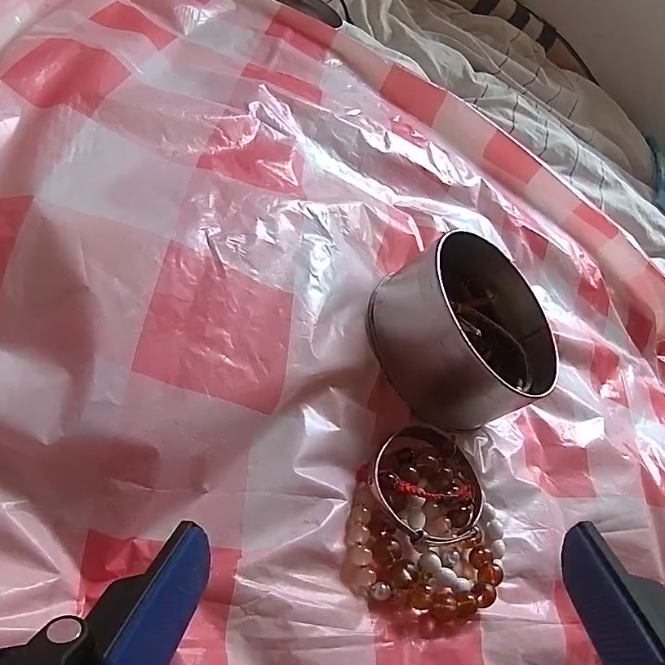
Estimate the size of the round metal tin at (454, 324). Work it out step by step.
Actual size ≈ 8.9 cm
Edge pixels: (419, 254), (501, 417)
Size in pixels = √((501 - 419)² + (417 - 254)²) = 182 px
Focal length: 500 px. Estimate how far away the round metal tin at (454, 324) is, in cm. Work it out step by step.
Depth = focal length · actual size / size in pixels = 500 · 8.9 / 182 = 24.5 cm
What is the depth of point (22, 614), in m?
0.110
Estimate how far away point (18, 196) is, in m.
0.139
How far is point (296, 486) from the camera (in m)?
0.184
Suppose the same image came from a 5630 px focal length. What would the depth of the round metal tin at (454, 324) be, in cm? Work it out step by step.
Depth = focal length · actual size / size in pixels = 5630 · 8.9 / 182 = 275.3 cm
